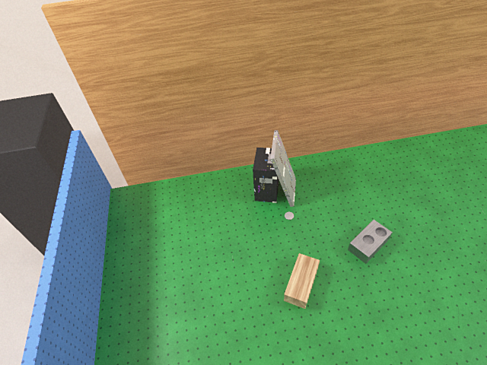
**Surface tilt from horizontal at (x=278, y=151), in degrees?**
72

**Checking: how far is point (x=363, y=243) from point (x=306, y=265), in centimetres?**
14

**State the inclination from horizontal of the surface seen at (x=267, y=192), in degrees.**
90

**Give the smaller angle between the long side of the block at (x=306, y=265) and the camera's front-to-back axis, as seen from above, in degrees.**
27

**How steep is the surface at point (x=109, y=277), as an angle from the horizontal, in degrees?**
0

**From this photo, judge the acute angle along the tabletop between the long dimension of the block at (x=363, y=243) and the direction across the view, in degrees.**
42

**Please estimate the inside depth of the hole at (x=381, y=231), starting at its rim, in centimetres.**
1

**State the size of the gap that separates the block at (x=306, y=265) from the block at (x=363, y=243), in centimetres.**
9

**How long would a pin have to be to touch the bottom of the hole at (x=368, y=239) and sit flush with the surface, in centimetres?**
1

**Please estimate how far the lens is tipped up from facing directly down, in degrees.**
40

